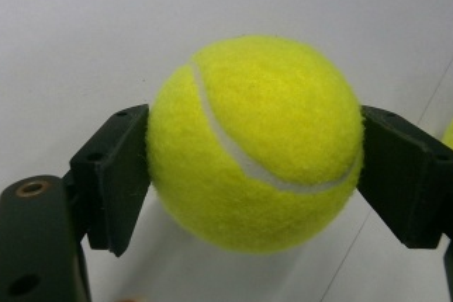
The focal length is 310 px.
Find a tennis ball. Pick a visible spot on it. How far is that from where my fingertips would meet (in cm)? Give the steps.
Where the fingertips would meet: pixel (245, 140), depth ≈ 10.8 cm
Tennis ball: pixel (255, 124), depth ≈ 6.2 cm
Forward = object depth - fingertip depth = 6.2 - 10.8 = -4.6 cm
Right of the fingertips ≈ 0.0 cm
Down from the fingertips ≈ -0.1 cm
Distance = √(forward² + right² + down²) = √((-4.6)² + 0.0² + (-0.1)²) = 4.6 cm
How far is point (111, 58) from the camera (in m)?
0.163
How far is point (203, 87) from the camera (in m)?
0.067
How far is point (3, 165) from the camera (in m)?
0.133
